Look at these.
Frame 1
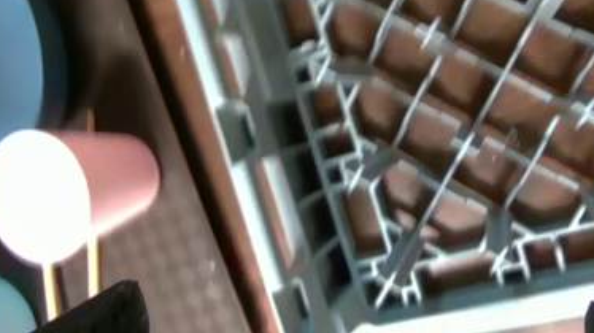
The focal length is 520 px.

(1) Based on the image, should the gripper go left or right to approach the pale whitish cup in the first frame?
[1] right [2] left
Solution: [2] left
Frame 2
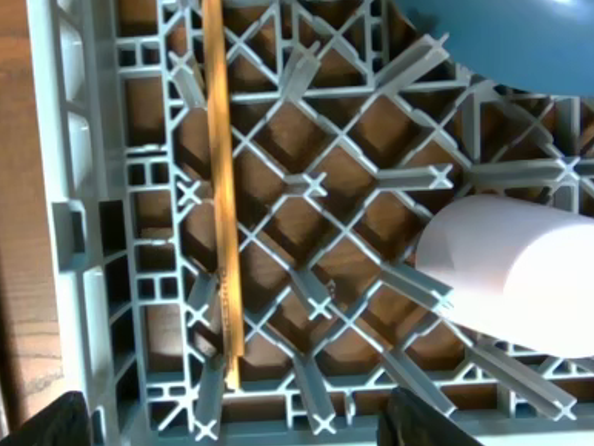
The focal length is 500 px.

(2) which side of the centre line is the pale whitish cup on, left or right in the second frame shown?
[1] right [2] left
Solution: [1] right
